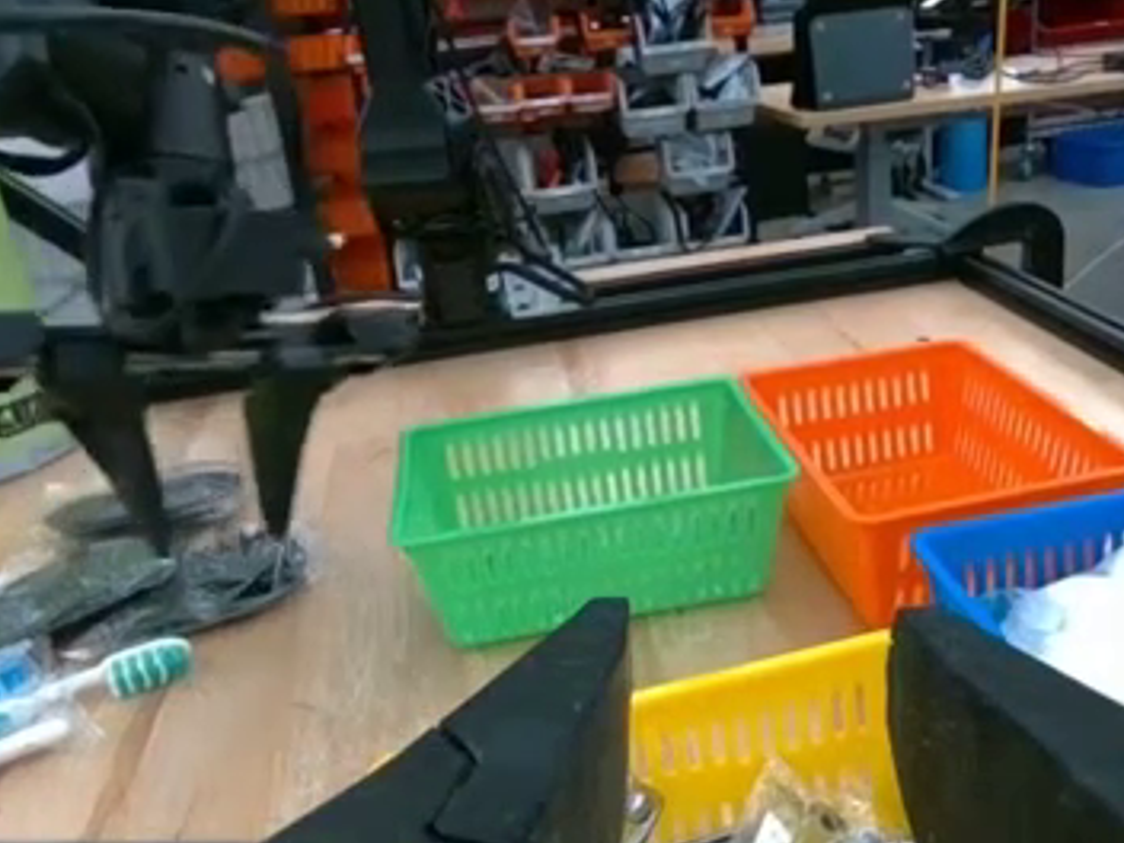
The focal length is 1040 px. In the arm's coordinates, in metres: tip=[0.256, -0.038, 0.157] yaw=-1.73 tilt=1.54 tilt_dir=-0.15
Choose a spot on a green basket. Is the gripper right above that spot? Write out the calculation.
Green basket: pixel (617, 461)
Where the gripper would land: below the picture
Offset right in the picture ≈ -0.040 m
Offset up in the picture ≈ 0.355 m
Picture right, in the arm's axes = (cos(yaw), sin(yaw)) = (cos(-1.73), sin(-1.73)) = (-0.159, -0.987)
Picture up, in the arm's axes = (-sin(yaw), cos(yaw)) = (0.987, -0.159)
Move = offset right · picture right + offset up · picture up = -0.040 · (-0.159, -0.987) + 0.355 · (0.987, -0.159) = (0.357, -0.017) m
New position = tip + move = (0.256, -0.038) + (0.357, -0.017) = (0.613, -0.055) m
Length of the move = √(0.357² + (-0.017)²) = 0.357 m
Lined up (within 0.02 m)? 0.357 ≥ 0.02, so no
